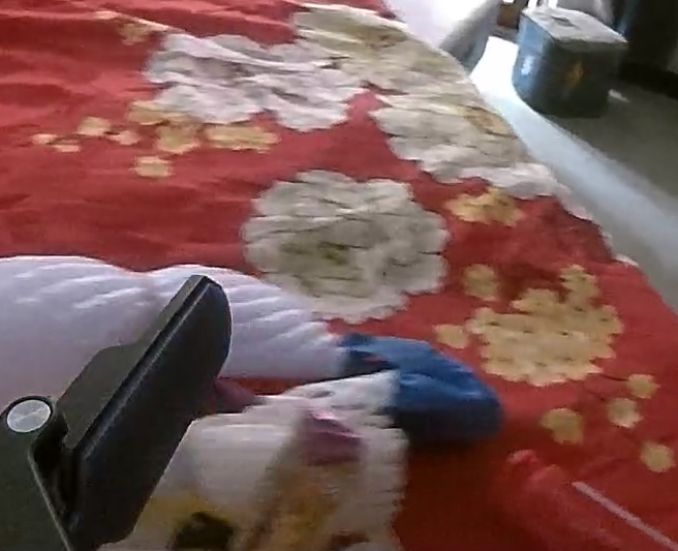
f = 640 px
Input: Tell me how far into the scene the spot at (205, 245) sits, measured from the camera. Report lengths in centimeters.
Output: 33 cm
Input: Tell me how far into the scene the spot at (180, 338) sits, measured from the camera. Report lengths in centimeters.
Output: 10 cm
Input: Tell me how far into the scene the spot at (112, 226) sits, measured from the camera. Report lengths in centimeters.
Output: 32 cm
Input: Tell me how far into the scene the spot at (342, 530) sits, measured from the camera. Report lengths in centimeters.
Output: 19 cm
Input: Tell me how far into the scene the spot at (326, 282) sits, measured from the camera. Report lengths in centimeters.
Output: 33 cm
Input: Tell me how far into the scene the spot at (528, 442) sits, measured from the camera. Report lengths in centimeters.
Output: 26 cm
